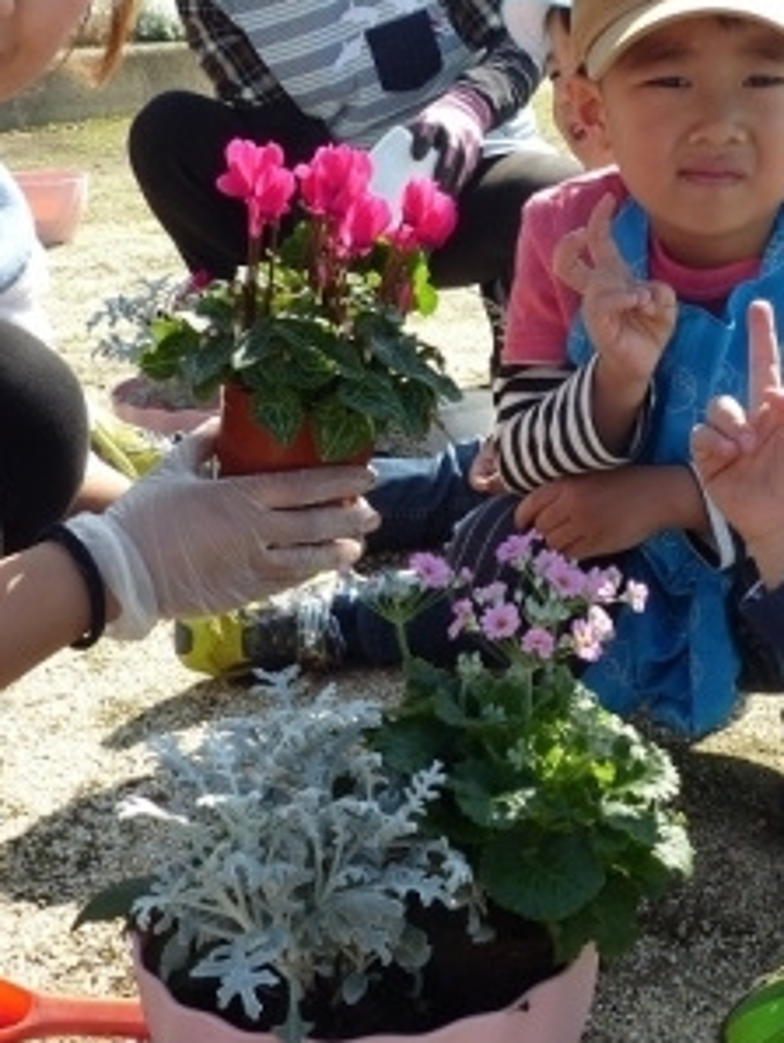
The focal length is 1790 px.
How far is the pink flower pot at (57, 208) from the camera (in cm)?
534.8
